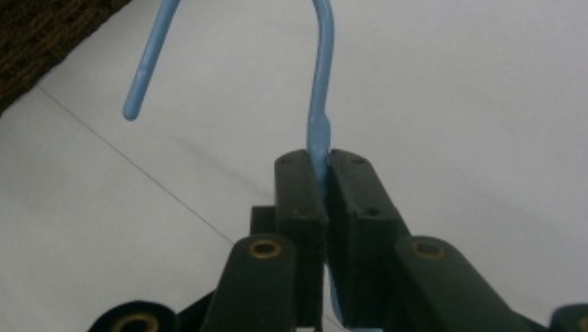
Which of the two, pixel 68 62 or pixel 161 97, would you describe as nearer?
pixel 161 97

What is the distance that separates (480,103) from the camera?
0.201 meters

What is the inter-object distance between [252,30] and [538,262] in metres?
0.192

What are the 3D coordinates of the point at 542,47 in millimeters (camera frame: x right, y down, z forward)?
(128, -61, 212)

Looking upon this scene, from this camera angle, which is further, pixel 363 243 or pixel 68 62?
pixel 68 62

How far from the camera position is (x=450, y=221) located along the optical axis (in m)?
0.175

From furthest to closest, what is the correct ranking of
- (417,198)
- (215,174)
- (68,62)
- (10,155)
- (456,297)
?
(68,62) → (10,155) → (215,174) → (417,198) → (456,297)

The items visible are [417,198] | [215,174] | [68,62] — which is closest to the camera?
[417,198]

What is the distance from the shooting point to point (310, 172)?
9.5 centimetres

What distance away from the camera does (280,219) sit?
7.7cm

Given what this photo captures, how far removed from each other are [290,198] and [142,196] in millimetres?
142

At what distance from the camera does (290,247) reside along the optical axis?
70mm

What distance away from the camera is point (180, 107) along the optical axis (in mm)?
228

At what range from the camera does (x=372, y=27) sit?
0.772ft

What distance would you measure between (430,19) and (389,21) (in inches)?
0.89

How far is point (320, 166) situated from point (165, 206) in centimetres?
12.0

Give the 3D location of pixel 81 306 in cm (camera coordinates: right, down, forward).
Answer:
(-9.7, 6.4, 18.0)

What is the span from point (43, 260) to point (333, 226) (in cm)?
17.1

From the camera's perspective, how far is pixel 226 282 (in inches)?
2.43

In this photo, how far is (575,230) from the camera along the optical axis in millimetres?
166

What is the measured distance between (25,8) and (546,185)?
28.9 centimetres

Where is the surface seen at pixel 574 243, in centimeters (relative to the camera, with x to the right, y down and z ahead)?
(11.1, 3.1, 16.4)

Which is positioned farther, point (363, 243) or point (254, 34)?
point (254, 34)
